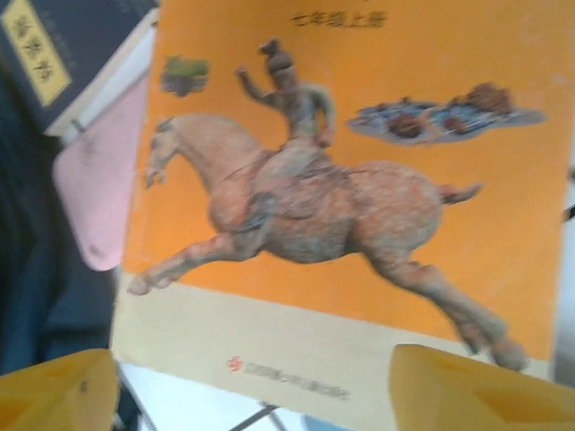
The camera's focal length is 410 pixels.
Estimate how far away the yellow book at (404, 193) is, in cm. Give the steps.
Physical size ≈ 18.9 cm
Opposite edges: (137, 168), (562, 209)
Apparent size = √((562 - 137)² + (209 - 168)²) = 427 px
Distance from the camera = focal length × physical size / apparent size = 410 × 18.9 / 427 = 18.1 cm
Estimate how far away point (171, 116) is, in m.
0.212
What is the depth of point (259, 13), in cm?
20.1
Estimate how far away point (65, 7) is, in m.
0.296
